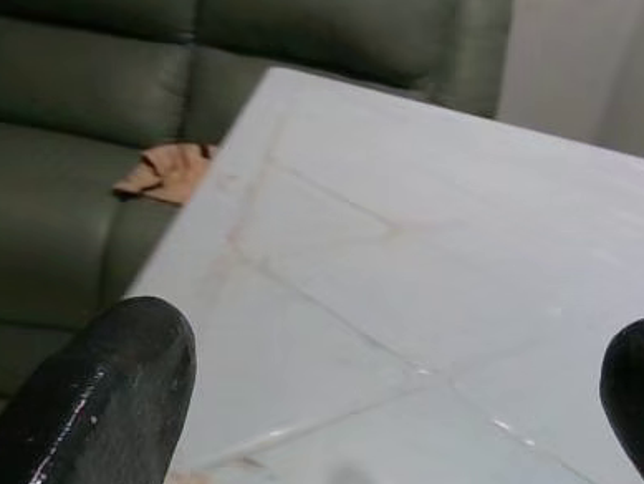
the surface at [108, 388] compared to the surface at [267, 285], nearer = surface at [108, 388]
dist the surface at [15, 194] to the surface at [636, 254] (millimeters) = 801
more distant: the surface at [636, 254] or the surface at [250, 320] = surface at [636, 254]
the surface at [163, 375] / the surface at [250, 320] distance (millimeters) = 198
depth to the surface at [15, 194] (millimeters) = 940
